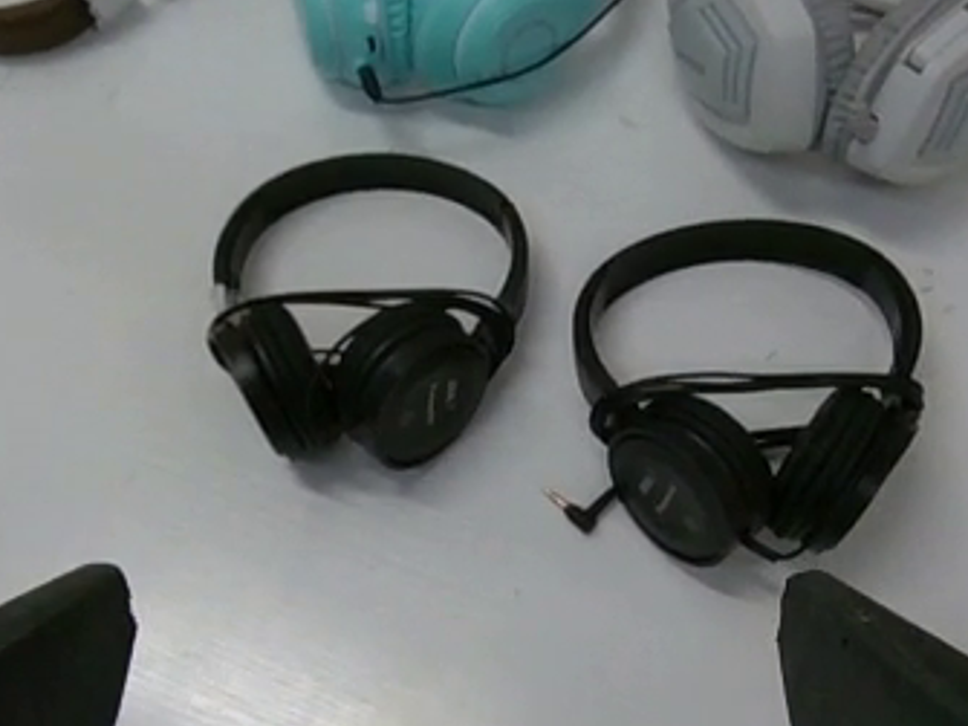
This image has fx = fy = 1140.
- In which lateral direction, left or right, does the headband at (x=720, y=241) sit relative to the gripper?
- For the headband at (x=720, y=241), it's right.
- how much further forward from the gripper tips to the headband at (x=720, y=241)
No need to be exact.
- Approximately 0.34 meters.
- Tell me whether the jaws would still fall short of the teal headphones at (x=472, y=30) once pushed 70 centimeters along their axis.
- Nope.
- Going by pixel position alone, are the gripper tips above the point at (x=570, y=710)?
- Yep.
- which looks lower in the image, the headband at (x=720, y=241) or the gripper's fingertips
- In the image, the gripper's fingertips appear lower than the headband at (x=720, y=241).
